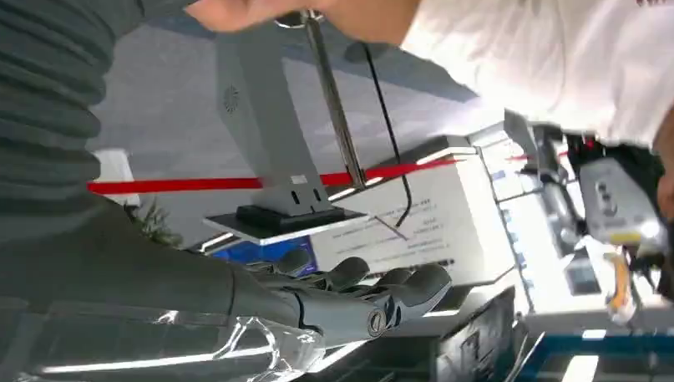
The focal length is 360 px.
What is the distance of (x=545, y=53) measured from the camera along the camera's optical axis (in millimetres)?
499

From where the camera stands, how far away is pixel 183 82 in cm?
217.5

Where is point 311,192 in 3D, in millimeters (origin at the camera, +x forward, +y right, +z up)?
(1270, -87, -6)

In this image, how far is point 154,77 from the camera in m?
2.039

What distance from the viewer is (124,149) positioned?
2915 mm

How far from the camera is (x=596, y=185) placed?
154.0 centimetres

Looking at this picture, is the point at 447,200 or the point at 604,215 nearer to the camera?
the point at 604,215

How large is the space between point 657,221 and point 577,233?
0.427 m

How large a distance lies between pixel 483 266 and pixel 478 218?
0.757 m

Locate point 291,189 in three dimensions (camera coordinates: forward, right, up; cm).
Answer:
(121.9, -15.4, 0.5)

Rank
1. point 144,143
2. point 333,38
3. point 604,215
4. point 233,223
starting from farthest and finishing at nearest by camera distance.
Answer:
point 144,143, point 333,38, point 604,215, point 233,223

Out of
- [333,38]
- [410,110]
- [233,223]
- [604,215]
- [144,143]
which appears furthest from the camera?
[410,110]

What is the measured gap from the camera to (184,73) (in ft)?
6.848

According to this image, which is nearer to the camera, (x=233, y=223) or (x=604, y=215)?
(x=233, y=223)

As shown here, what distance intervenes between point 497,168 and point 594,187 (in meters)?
5.158

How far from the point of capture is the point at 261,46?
1381mm

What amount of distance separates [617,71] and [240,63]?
3.658 feet

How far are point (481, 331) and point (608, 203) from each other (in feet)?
5.922

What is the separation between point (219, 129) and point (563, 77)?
2899mm

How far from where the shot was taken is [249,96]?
4.136ft

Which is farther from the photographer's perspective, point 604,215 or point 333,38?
point 333,38

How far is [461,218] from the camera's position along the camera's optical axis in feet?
19.245

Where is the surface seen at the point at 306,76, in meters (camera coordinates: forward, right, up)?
(2.590, -0.220, 0.819)
